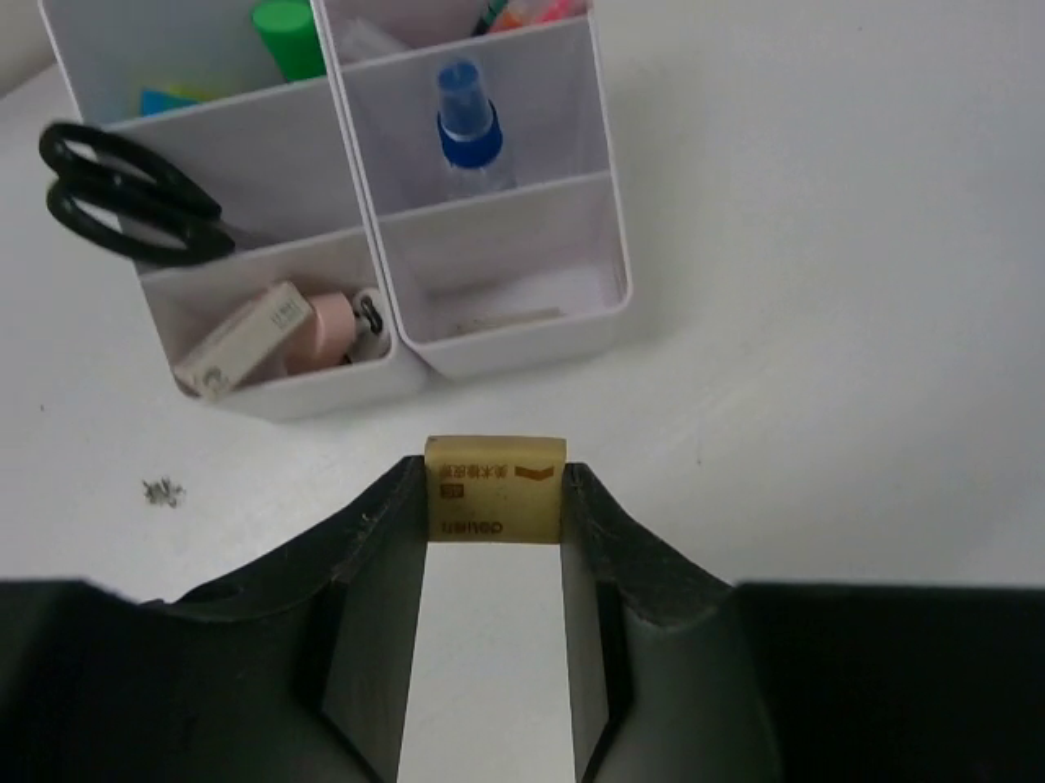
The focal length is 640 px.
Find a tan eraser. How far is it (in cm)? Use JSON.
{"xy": [495, 485], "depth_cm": 13.9}
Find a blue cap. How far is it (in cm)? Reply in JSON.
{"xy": [469, 129], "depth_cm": 22.3}
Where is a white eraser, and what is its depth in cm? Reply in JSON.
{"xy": [258, 327], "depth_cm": 24.8}
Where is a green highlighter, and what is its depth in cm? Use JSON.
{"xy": [291, 49], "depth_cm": 25.0}
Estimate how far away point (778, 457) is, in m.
0.305
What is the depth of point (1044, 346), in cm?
30.5
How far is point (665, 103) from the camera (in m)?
0.341
